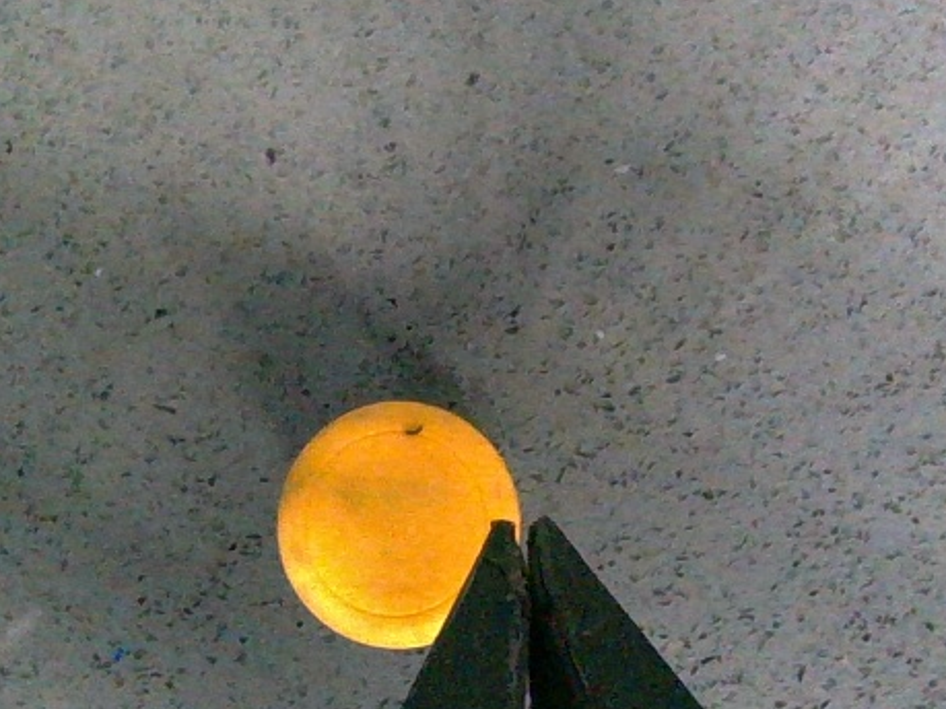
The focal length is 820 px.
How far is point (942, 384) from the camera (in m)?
0.204
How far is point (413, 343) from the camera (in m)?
0.211
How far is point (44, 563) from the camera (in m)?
0.204
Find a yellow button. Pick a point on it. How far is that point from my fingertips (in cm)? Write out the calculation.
Where the fingertips would meet: pixel (522, 544), depth ~ 10.0 cm
Yellow button: pixel (396, 493), depth ~ 12.9 cm
Ahead = object depth - fingertip depth = 12.9 - 10.0 = 2.9 cm
Right of the fingertips ~ -1.7 cm
Down from the fingertips ~ -0.2 cm
Straight-line distance = sqrt(ahead**2 + right**2 + down**2) = sqrt(2.9**2 + (-1.7)**2 + (-0.2)**2) = 3.4 cm
